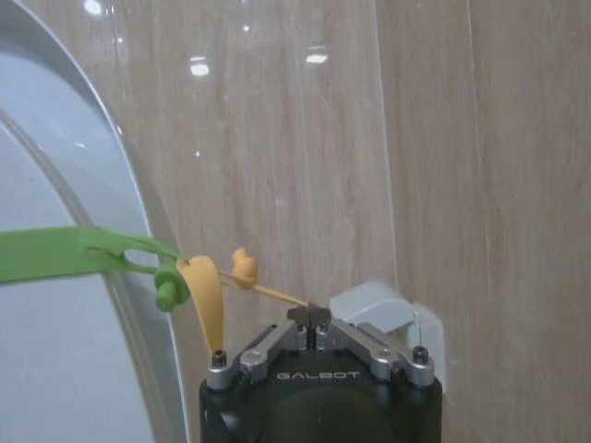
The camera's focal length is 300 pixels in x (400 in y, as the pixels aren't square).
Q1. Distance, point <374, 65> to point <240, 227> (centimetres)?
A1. They're about 35.4 cm apart.

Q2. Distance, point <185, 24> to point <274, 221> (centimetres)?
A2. They're about 32.4 cm apart.

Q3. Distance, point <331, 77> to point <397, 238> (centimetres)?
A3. They're about 26.7 cm apart.

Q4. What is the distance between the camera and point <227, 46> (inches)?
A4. Maybe 22.3 in.

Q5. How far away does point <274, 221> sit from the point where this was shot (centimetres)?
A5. Point <274, 221> sits about 56.1 cm away.

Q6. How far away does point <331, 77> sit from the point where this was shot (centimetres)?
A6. Roughly 58.3 cm.

